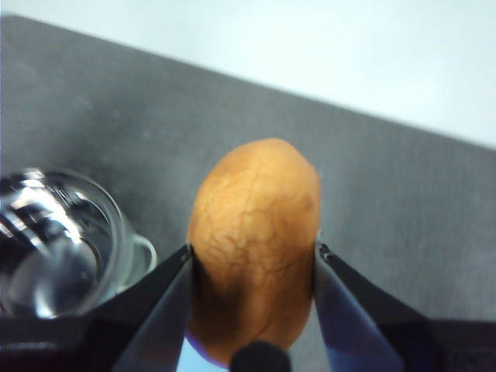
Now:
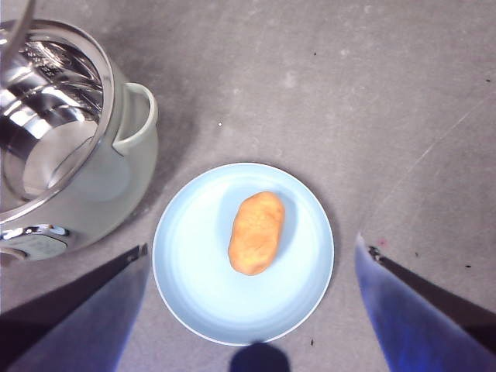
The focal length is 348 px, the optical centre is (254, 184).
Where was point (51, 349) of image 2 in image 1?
on the gripper
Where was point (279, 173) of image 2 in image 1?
hidden
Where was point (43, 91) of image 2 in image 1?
[51, 218]
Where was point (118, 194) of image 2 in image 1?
hidden
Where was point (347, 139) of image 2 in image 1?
hidden
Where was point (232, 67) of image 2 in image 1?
hidden
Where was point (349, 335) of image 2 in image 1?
out of view
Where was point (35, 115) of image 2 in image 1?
[35, 237]
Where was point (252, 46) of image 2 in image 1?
hidden
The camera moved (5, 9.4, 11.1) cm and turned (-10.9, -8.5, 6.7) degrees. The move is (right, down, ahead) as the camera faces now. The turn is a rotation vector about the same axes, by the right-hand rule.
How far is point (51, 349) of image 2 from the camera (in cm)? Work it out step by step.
Match in image 1: it moves with the camera, so can't triangulate
Estimated depth ~ 7.5 cm
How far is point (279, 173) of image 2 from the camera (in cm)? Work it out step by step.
Match in image 1: hidden, so can't triangulate
Estimated depth ~ 41.3 cm
